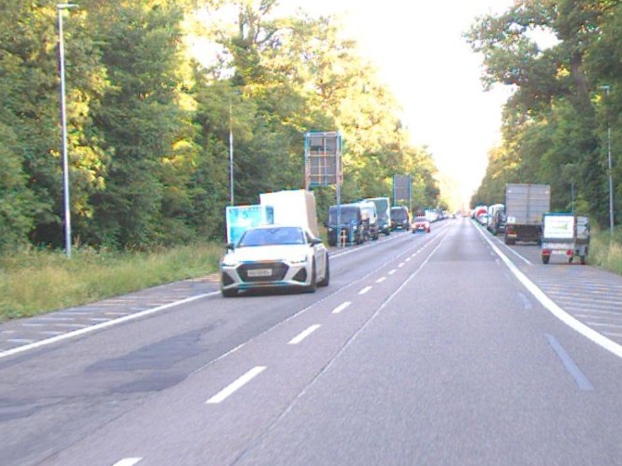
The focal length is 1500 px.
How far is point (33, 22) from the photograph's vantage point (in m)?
57.0

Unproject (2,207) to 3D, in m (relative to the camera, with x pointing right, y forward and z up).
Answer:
(-8.29, 41.91, 0.68)

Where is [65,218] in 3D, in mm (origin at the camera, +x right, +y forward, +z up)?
(-9409, 59580, 549)

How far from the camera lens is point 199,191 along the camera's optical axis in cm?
6948

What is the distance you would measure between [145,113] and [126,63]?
3.39 metres

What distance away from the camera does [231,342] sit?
19189 millimetres

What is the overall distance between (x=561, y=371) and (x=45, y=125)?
4211cm

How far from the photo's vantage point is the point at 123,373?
619 inches

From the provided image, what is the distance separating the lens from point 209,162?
78.8 m

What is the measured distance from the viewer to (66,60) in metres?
55.7

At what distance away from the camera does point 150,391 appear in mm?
13853

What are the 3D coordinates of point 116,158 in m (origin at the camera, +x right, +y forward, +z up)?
(-7.60, 60.41, 2.79)

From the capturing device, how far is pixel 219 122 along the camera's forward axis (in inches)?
2974

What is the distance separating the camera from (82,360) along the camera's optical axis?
17654mm
